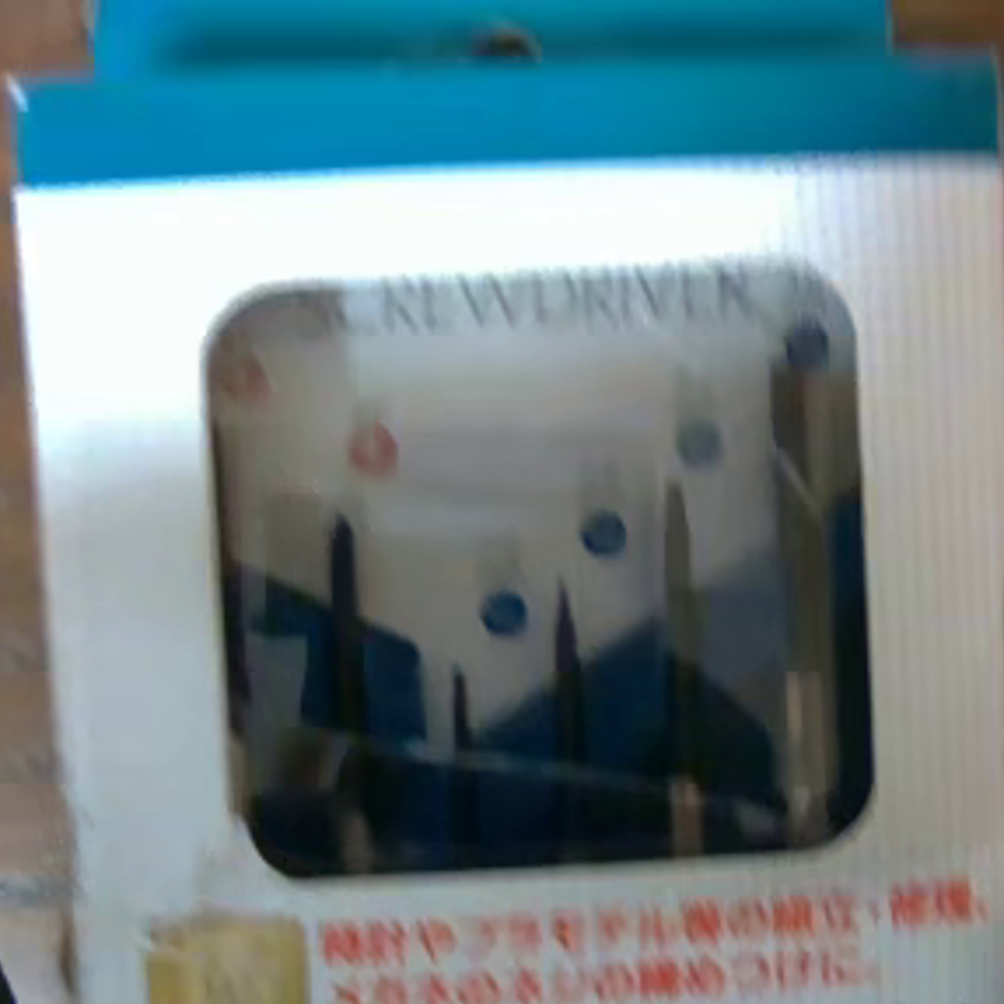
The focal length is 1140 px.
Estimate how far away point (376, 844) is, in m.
0.089
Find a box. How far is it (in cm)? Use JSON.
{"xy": [522, 337], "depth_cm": 9.7}
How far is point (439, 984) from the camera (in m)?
0.084
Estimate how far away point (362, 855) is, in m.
0.088
